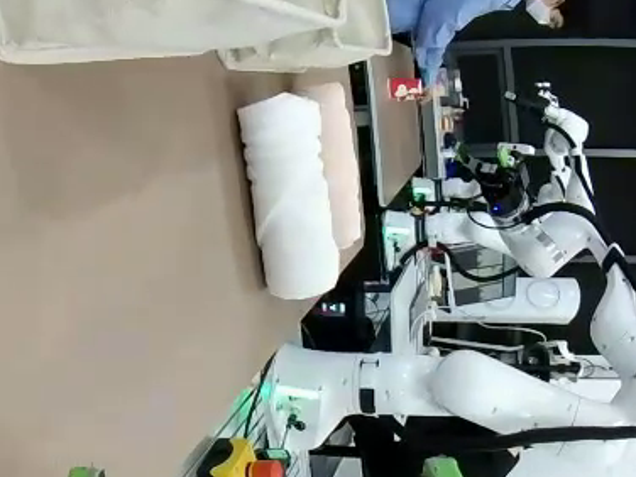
distance camera to the white towel near x=281, y=195 ... 60.5 centimeters
closest to lens, the surface at x=520, y=381 or the surface at x=344, y=212 ... The surface at x=344, y=212
range to the surface at x=633, y=208 ... 394.0 centimeters
the surface at x=181, y=366/the surface at x=388, y=120 farther from lens ... The surface at x=388, y=120
farther from viewpoint the surface at x=307, y=171 vs the surface at x=459, y=93 ... The surface at x=459, y=93
